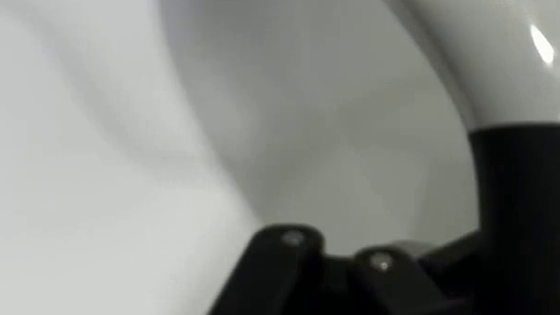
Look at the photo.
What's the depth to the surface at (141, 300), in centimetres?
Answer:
The surface at (141, 300) sits about 20.8 centimetres away.
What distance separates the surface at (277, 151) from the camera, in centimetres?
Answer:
About 21.9 centimetres from the camera.
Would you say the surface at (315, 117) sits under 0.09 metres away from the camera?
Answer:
no
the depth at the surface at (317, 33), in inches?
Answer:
8.9 inches, roughly.
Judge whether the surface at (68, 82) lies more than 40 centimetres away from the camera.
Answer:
no
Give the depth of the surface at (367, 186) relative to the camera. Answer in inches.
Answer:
Roughly 8.6 inches.
